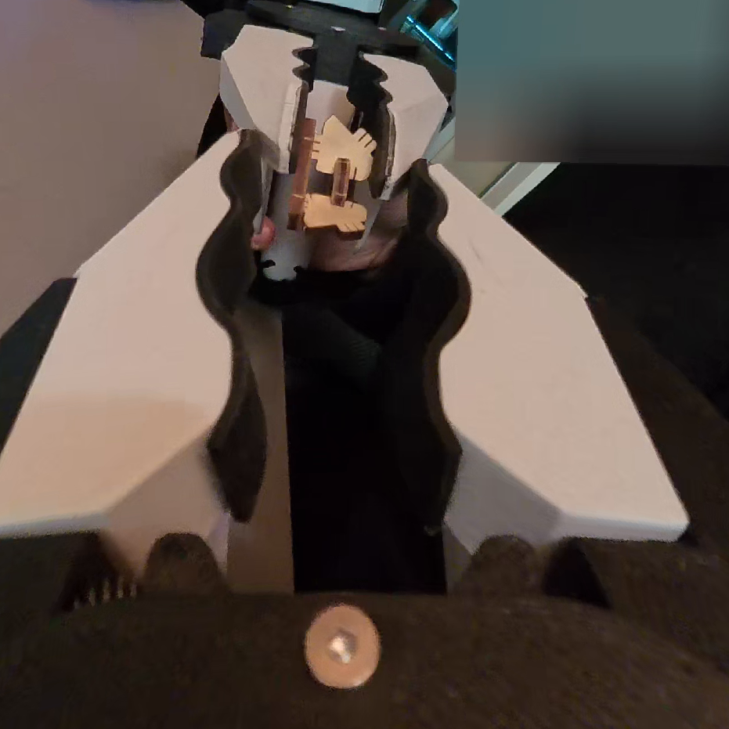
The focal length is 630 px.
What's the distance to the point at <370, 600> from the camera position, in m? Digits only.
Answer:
0.060
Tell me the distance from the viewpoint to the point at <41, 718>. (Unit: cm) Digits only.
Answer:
5.3
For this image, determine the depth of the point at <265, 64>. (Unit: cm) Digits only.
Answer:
15.9
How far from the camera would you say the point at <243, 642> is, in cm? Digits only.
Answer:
5.7
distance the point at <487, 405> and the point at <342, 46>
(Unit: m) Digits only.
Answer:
0.187
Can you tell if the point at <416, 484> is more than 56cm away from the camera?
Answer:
No
